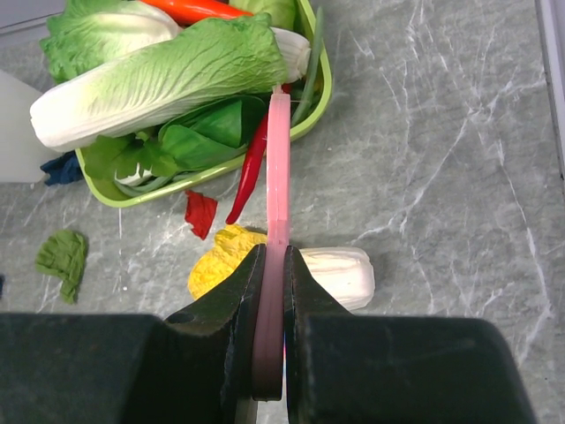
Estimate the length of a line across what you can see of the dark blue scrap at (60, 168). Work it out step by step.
Physical size ≈ 4.3 cm
Opposite edges: (57, 158), (65, 183)
Size in pixels = √((65 - 57)² + (183 - 158)²) = 26 px
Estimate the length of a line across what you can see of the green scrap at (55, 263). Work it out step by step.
Physical size ≈ 7.1 cm
Opposite edges: (36, 258), (83, 270)
Size in pixels = √((83 - 36)² + (270 - 258)²) = 49 px
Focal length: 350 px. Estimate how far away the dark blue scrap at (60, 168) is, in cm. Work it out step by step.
Depth = focal length · physical size / size in pixels = 350 · 4.3 / 26 = 57.9 cm
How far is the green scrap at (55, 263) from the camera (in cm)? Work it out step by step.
Depth = focal length · physical size / size in pixels = 350 · 7.1 / 49 = 50.7 cm
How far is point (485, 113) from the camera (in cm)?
42.5
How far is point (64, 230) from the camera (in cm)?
54.3
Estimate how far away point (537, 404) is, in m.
0.381
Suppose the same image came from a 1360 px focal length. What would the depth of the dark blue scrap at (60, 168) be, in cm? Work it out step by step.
Depth = focal length · physical size / size in pixels = 1360 · 4.3 / 26 = 224.9 cm
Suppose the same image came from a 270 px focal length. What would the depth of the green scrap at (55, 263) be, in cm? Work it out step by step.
Depth = focal length · physical size / size in pixels = 270 · 7.1 / 49 = 39.1 cm
